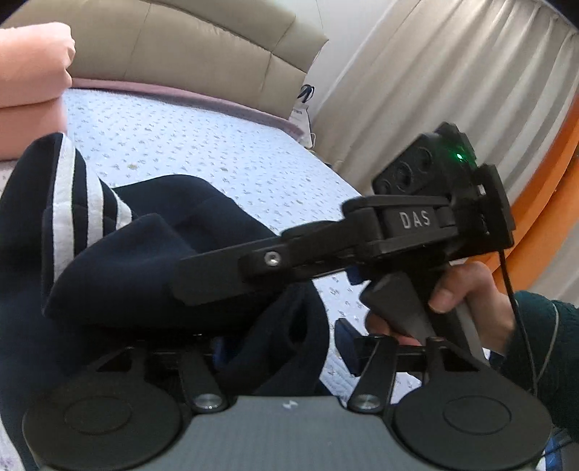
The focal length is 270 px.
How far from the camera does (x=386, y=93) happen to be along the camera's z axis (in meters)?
1.336

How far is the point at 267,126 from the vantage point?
44.68 inches

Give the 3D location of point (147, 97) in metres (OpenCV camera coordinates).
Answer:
(-0.454, -0.503, 0.680)

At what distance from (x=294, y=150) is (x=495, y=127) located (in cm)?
120.7

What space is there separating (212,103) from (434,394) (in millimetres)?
1065

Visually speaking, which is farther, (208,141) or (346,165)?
(346,165)

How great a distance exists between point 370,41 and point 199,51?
1.237 meters

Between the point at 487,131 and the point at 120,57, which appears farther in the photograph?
the point at 487,131

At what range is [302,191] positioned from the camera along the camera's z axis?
27.12 inches

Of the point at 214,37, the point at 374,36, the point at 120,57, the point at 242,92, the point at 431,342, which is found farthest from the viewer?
the point at 374,36

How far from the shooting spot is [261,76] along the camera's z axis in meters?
1.005

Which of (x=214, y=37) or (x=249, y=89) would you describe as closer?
(x=214, y=37)

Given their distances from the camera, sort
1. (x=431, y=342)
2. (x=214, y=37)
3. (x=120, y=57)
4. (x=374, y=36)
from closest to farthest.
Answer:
(x=431, y=342) < (x=120, y=57) < (x=214, y=37) < (x=374, y=36)

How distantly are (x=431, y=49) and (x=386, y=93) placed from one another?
0.454 m

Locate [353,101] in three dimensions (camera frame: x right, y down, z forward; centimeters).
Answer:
(42.5, -94.9, 146.4)

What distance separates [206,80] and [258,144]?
1.240ft

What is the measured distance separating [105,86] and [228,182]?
1.913ft

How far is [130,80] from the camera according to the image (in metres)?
0.636

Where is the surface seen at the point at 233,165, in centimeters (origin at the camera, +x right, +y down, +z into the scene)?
(-12.1, -19.8, 58.4)

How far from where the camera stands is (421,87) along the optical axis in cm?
121.0

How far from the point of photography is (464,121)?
44.96 inches

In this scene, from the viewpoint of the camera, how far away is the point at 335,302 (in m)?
0.357

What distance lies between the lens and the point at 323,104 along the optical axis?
1.601 m
